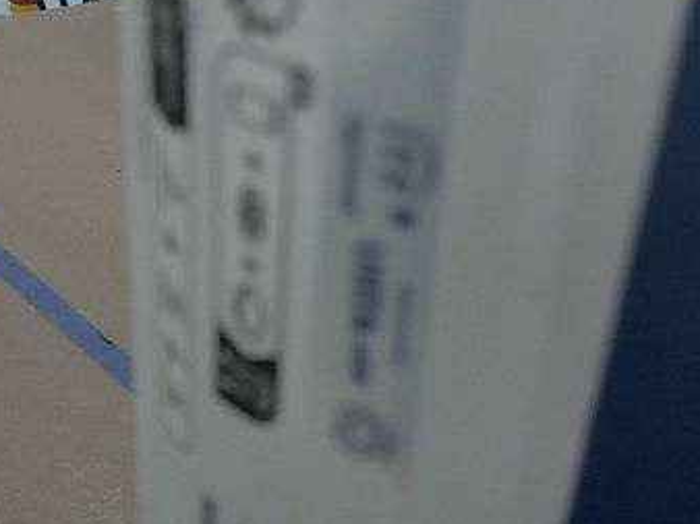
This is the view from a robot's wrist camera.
Estimate how far from the lens the spot at pixel [61, 46] is. (Unit: centimetres)

Depth: 55.2 cm.

Please determine whether the spot at pixel [363, 25] is closer to the camera than the spot at pixel [230, 42]. True or false?

false

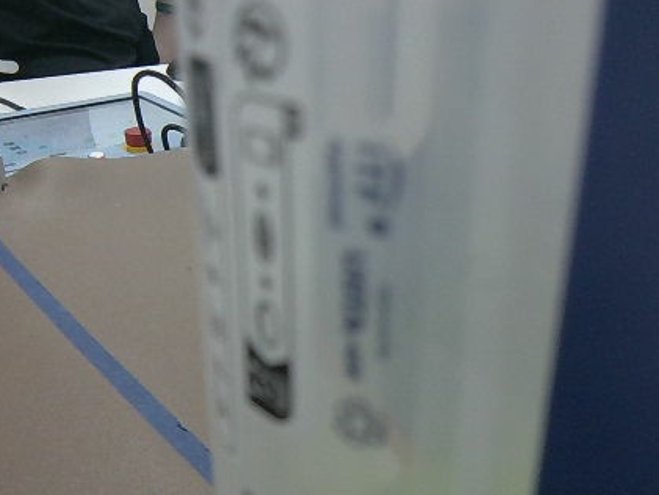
Estimate how far from the lens the spot at pixel [215, 112] is. (Unit: centimetres)

Depth: 9.0 cm.

Please determine whether the spot at pixel [93, 191] is closer to the camera than the spot at pixel [600, 163]. True or false?

false

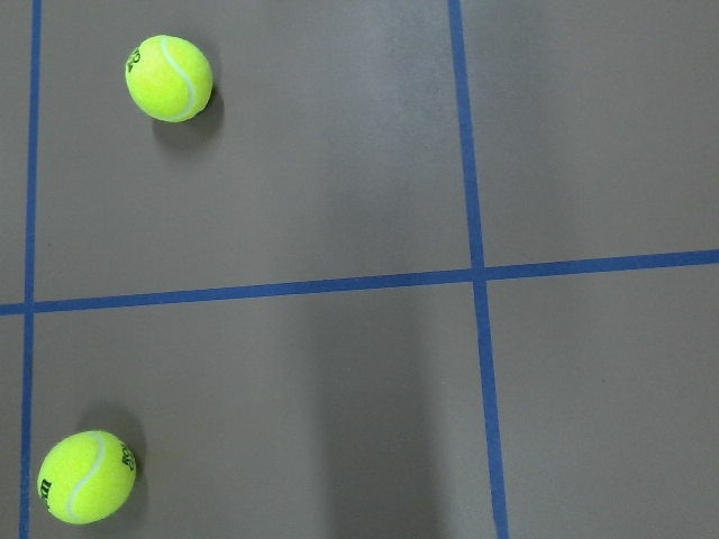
Estimate how far from the lens the spot at pixel [90, 437] is. (Unit: centimetres)

Depth: 40.1 cm.

Please determine whether the spot at pixel [306, 142] is closer to the camera than the spot at pixel [674, 303]. True or false?

false

